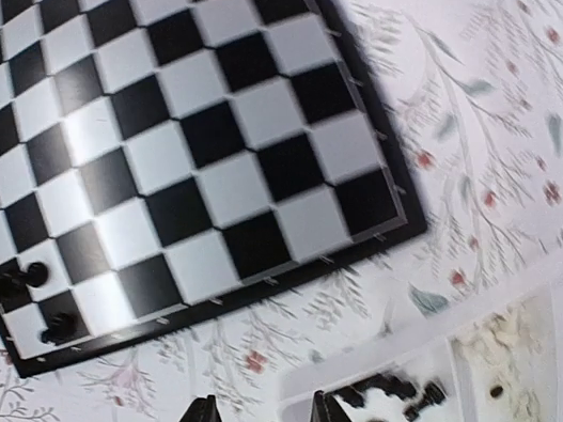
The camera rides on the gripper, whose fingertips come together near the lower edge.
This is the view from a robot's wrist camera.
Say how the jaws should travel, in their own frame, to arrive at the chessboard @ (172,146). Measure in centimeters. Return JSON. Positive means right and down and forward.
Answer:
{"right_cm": -4.6, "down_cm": -4.5, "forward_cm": 12.5}
